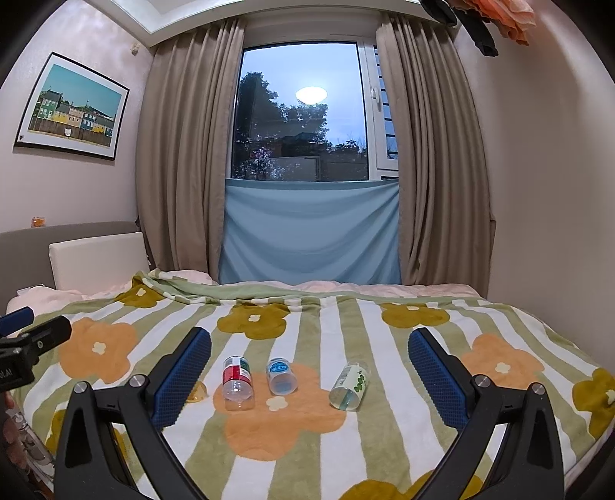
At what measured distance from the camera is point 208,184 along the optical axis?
115.8 centimetres

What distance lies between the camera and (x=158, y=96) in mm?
1020

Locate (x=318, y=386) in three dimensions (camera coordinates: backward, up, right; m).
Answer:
(-0.477, -0.276, 0.023)

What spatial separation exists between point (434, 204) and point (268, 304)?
3.204 feet

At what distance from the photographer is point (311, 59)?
118.2 centimetres

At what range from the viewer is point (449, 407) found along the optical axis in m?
0.07

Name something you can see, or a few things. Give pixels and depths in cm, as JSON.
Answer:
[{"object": "striped blanket", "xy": [308, 454], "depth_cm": 28.9}, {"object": "green-label cup", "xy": [350, 387], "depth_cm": 39.4}]

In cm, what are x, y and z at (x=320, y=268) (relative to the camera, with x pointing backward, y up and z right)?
(-139.8, -3.6, 7.3)

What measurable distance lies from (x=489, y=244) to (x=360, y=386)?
117.7cm

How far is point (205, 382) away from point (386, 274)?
1.19 meters

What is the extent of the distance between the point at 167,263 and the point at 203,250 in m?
0.28

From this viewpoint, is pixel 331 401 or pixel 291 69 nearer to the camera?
pixel 331 401

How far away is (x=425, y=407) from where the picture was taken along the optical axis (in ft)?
1.20

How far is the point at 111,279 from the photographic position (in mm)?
873

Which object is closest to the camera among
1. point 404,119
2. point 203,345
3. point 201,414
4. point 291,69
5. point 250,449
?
point 203,345

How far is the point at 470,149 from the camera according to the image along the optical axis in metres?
1.03

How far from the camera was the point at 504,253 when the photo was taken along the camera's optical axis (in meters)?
0.93

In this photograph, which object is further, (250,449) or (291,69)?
(291,69)
